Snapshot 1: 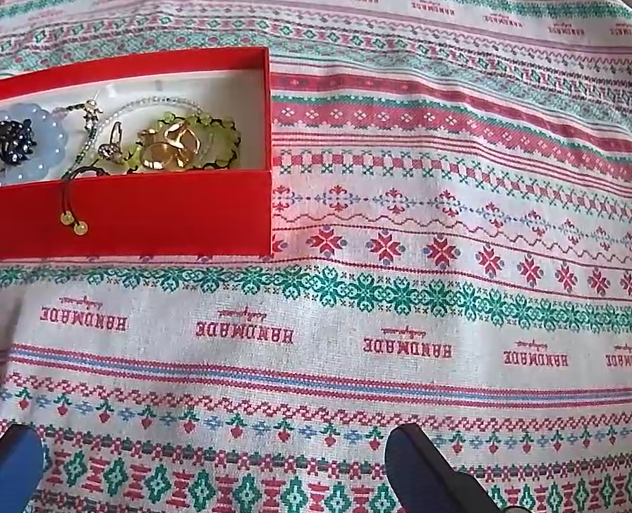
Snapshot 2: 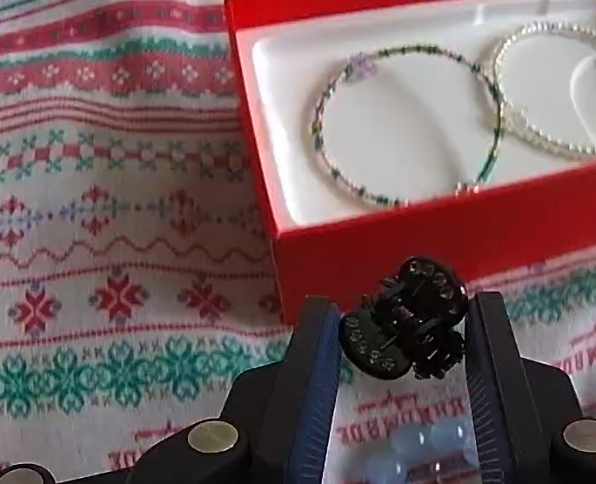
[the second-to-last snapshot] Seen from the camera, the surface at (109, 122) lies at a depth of 200 millimetres.
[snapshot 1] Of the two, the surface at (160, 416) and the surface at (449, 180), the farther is the surface at (449, 180).
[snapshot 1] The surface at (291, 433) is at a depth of 164 millimetres.
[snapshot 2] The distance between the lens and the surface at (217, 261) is 218 millimetres.
